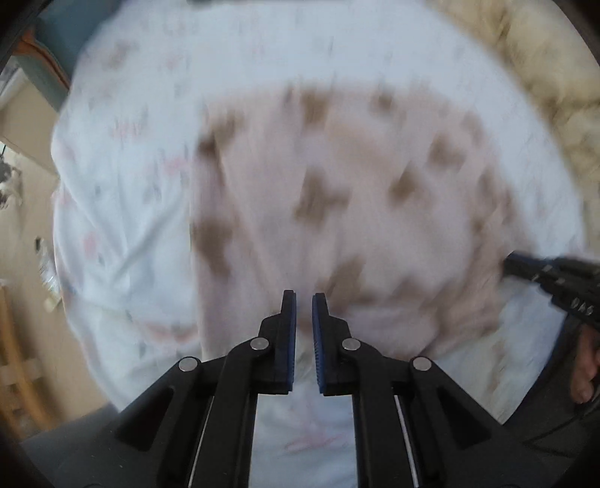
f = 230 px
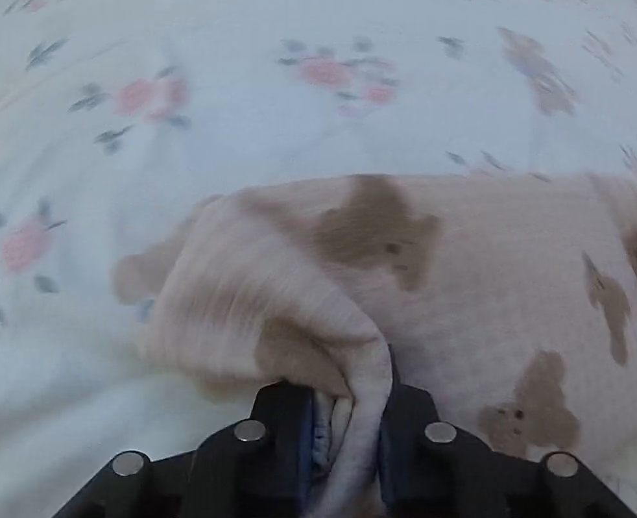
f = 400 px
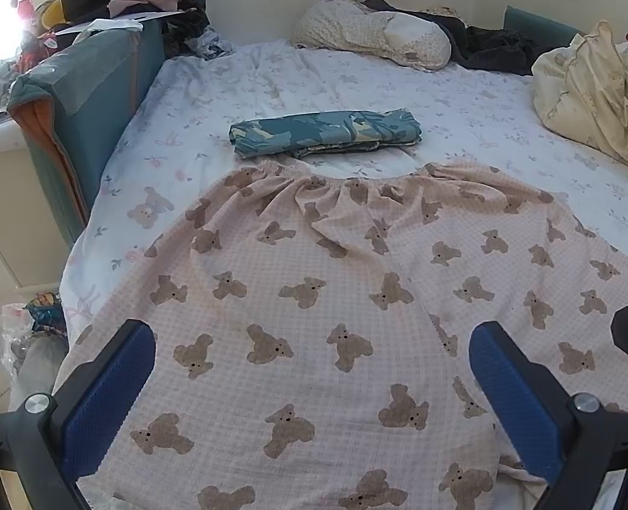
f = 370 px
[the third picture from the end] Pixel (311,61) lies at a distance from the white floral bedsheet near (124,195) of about 24cm.
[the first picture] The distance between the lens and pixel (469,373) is 13cm.
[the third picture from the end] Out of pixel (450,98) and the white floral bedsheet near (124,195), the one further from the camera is pixel (450,98).
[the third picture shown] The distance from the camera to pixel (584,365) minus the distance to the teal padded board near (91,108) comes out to -13cm.
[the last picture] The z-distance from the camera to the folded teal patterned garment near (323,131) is 55cm.
